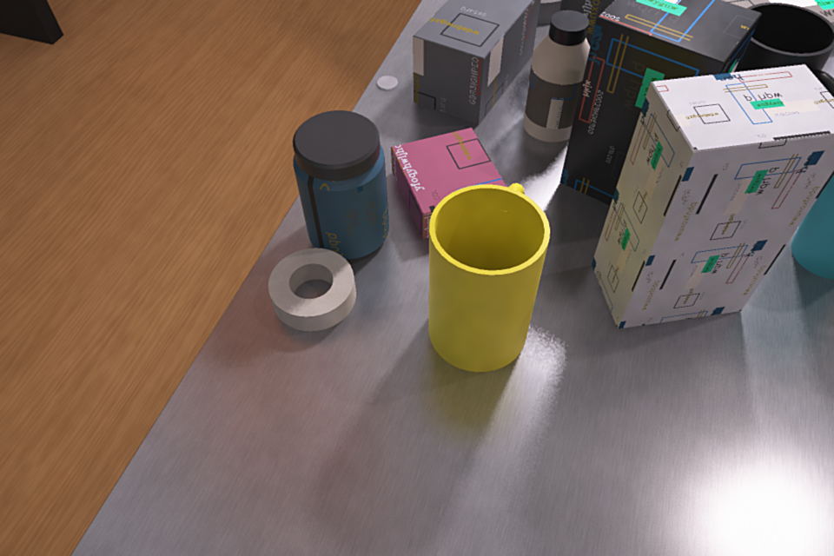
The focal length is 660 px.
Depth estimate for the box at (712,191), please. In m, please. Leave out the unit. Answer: 0.364
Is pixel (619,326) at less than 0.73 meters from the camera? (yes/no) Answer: Yes.
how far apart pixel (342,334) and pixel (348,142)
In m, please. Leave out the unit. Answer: 0.135
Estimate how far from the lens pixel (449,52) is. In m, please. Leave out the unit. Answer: 0.563
